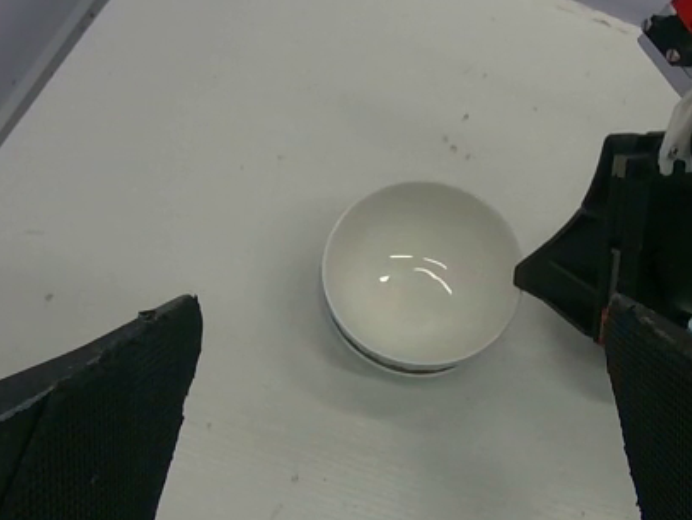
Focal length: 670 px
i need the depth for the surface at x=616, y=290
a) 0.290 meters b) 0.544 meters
a
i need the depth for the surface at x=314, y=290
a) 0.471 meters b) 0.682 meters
a
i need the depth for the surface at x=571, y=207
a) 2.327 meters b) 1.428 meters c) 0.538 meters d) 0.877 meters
c
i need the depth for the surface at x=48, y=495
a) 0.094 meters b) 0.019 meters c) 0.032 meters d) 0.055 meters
a
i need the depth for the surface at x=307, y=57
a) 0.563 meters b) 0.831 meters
a
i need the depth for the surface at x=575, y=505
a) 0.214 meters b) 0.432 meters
b
